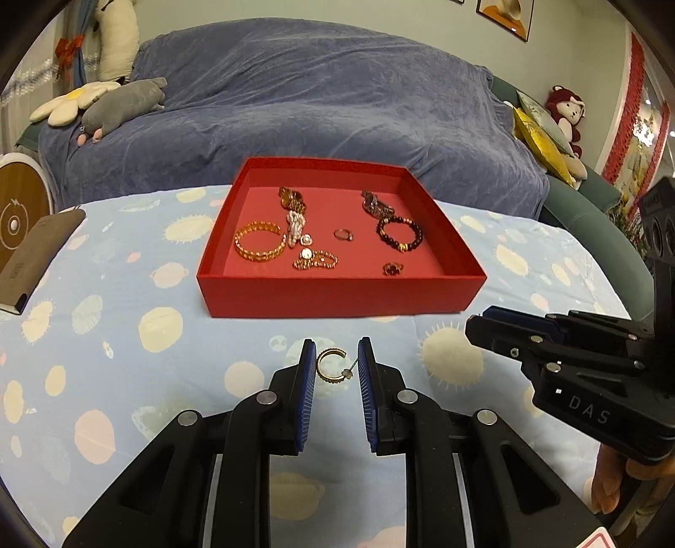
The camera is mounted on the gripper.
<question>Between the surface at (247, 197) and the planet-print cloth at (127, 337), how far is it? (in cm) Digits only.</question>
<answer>24.3</answer>
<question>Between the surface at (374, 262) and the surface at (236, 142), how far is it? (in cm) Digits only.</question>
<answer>64.3</answer>
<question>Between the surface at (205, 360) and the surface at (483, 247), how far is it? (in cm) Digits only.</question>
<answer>37.1</answer>
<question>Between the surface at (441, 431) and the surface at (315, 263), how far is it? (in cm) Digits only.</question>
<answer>21.2</answer>
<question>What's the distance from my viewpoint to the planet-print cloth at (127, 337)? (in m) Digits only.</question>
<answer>0.167</answer>
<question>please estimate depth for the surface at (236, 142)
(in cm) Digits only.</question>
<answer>64.9</answer>
